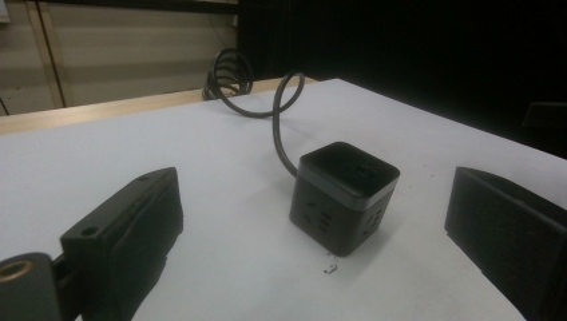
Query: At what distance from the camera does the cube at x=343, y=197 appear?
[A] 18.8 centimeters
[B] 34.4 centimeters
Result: A
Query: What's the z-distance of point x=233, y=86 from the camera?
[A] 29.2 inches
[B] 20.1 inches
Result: B
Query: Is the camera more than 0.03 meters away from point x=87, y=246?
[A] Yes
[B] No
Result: A
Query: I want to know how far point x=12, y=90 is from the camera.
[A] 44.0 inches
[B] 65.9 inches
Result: A
